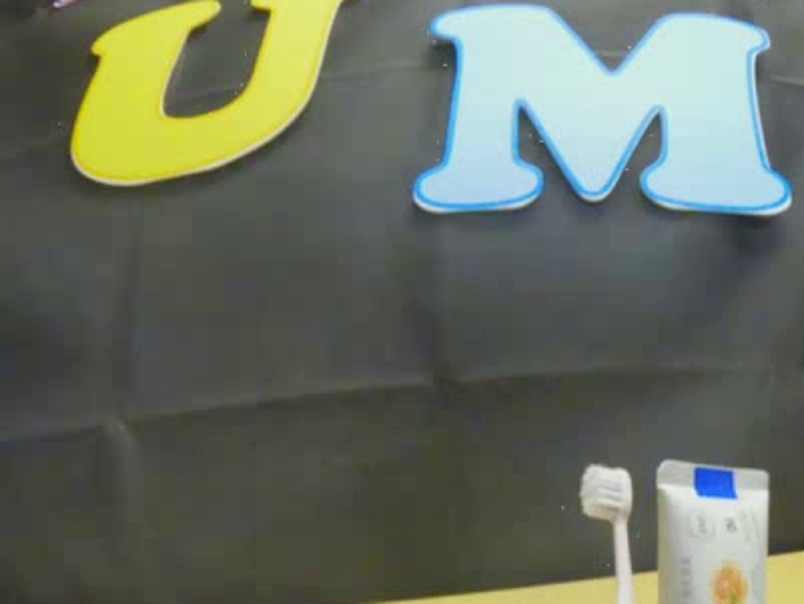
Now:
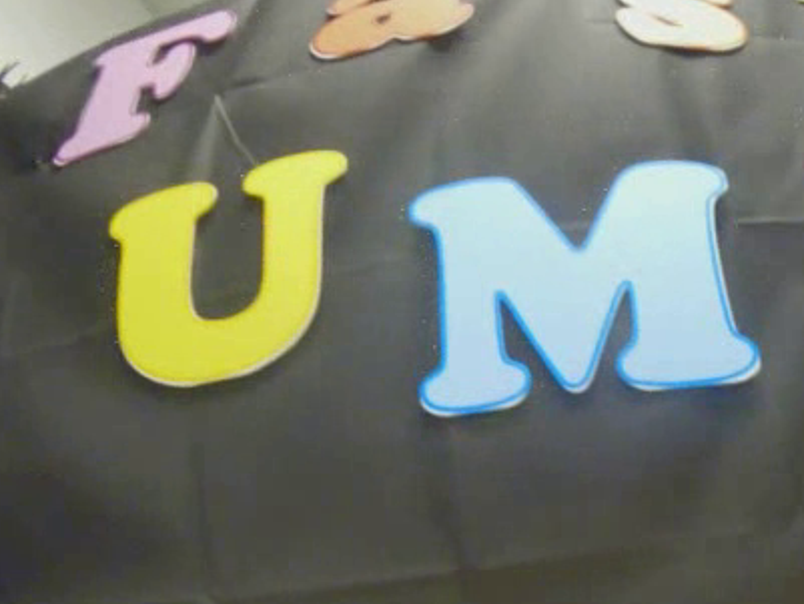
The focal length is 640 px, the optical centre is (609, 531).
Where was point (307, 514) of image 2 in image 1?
[259, 317]
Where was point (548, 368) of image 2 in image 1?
[564, 173]
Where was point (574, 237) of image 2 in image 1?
[607, 62]
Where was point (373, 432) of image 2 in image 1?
[350, 231]
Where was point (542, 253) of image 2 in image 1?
[572, 71]
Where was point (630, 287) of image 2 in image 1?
[661, 112]
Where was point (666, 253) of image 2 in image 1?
[702, 90]
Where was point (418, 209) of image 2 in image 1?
[441, 24]
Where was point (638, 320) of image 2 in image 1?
[667, 141]
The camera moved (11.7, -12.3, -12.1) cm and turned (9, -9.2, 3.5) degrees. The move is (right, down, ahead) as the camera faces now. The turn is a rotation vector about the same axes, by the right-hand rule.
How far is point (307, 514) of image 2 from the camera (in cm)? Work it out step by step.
Same point in image 1: (259, 317)
Lens distortion: too large to triangulate
Estimated depth ≈ 82.2 cm
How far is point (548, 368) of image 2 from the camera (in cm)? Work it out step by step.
Same point in image 1: (564, 173)
Lens distortion: too large to triangulate
Estimated depth ≈ 87.7 cm
